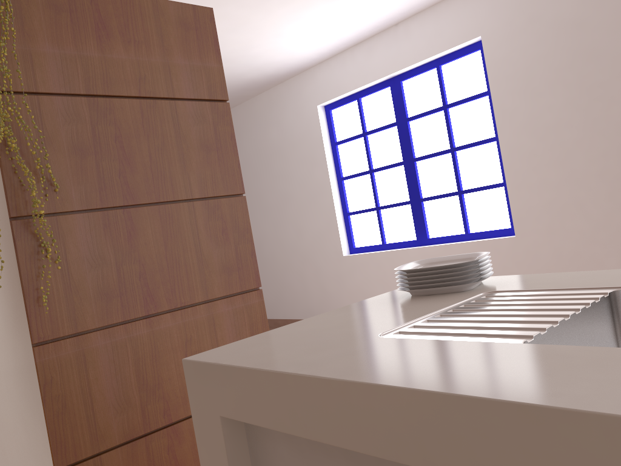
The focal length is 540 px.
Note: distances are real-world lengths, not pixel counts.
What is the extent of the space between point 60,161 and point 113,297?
49 centimetres

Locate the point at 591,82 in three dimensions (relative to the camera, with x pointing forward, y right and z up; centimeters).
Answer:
(330, 172, 92)

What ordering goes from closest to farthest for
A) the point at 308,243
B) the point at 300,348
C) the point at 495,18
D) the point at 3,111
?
the point at 300,348, the point at 3,111, the point at 495,18, the point at 308,243

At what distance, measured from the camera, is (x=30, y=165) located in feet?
5.65

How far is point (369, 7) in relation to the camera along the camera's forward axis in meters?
3.84

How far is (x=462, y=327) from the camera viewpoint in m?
0.94

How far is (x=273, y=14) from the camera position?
3681 mm

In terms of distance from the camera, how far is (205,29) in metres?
2.23

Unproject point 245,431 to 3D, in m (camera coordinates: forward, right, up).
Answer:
(1.01, -0.12, -0.37)

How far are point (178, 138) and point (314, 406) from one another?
154 cm

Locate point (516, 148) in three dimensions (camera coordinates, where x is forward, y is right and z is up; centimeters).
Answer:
(370, 142, 58)

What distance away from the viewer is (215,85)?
2234mm

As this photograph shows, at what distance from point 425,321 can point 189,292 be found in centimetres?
122

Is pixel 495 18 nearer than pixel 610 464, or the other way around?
pixel 610 464

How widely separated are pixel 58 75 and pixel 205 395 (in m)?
1.33

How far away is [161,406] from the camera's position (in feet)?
6.31

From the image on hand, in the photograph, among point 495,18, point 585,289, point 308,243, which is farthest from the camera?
point 308,243

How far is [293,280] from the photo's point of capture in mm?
5639

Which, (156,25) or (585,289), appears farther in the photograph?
(156,25)

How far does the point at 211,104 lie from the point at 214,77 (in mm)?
121

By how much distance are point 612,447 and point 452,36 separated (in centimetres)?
390

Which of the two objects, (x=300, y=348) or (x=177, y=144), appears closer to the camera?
(x=300, y=348)

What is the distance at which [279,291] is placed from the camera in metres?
5.84
